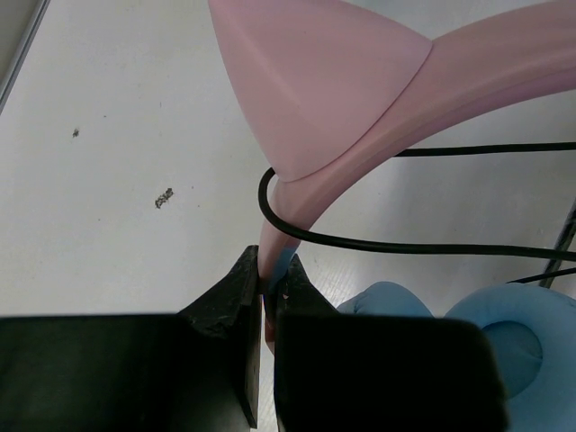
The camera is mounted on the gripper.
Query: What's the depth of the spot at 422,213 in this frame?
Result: 33.9 centimetres
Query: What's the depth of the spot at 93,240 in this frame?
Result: 43.6 centimetres
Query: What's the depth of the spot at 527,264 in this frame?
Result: 31.0 centimetres
